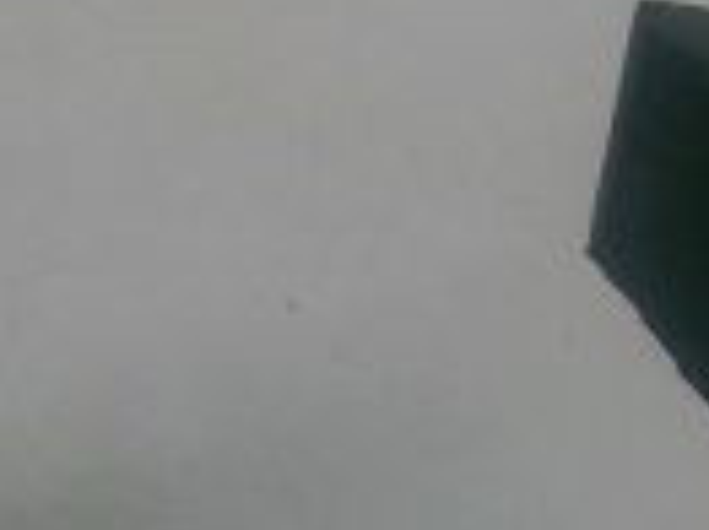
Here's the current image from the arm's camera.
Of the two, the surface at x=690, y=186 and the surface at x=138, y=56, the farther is the surface at x=138, y=56.
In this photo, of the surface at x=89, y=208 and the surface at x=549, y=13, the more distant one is the surface at x=549, y=13.
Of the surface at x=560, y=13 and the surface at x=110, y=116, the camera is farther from the surface at x=560, y=13.
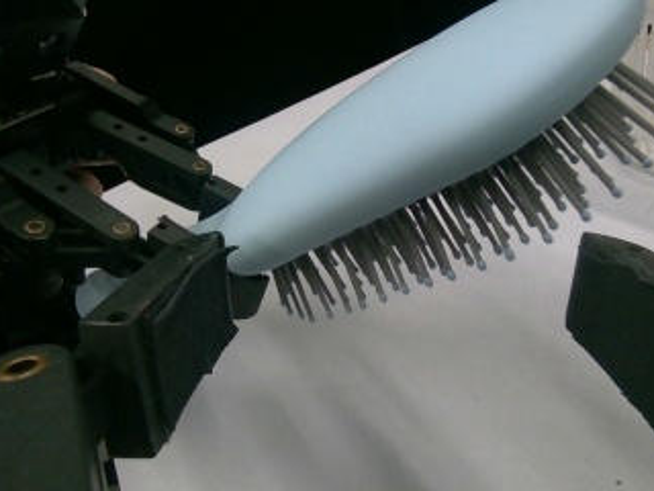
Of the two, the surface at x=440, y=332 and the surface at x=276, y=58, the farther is the surface at x=276, y=58.
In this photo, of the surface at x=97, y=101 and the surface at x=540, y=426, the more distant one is the surface at x=97, y=101.
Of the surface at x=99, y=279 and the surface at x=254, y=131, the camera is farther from the surface at x=254, y=131.
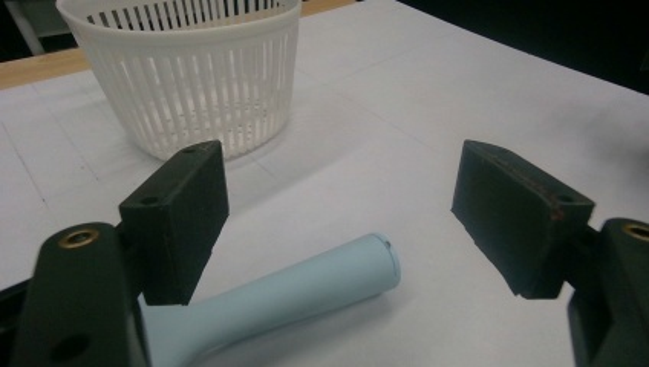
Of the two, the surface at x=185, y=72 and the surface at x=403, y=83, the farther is the surface at x=403, y=83.
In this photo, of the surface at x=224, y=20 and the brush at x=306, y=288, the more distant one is the surface at x=224, y=20.
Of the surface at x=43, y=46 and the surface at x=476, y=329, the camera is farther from the surface at x=43, y=46.
